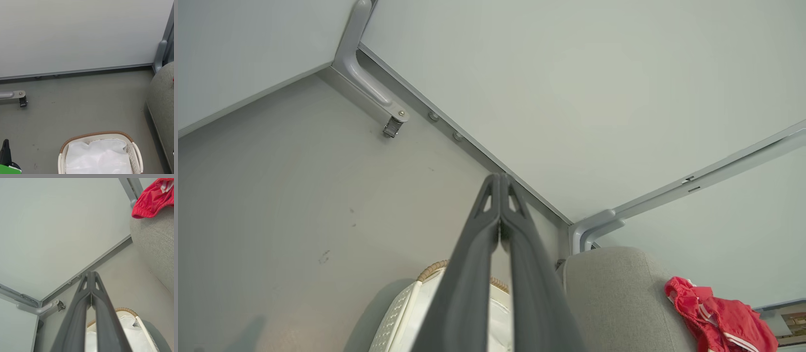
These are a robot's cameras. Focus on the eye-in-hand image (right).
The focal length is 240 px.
[request] So how far is the grey floor at [276, 195] from the pale wall panels at [571, 88]?
A. 0.645 m
B. 1.323 m
[reply] A. 0.645 m
[request] am i right that the grey floor at [276, 195] is further from camera than the grey seat at [620, 293]
A. Yes
B. No
[reply] B. No
[request] Please report the distance between the lens and the pale wall panels at [571, 88].
A. 0.590 m
B. 0.309 m
C. 1.127 m
[reply] A. 0.590 m
[request] Tell me how much more distant point [455, 154] is than point [316, 231].
A. 0.330 m
B. 0.575 m
C. 1.002 m
[reply] A. 0.330 m
[request] What's the extra depth of point [736, 101] beyond point [243, 69]?
A. 0.414 m
B. 1.691 m
C. 0.836 m
D. 0.204 m
[reply] D. 0.204 m
[request] Is point [660, 275] at a shallower depth than point [240, 192]?
A. Yes
B. No
[reply] B. No
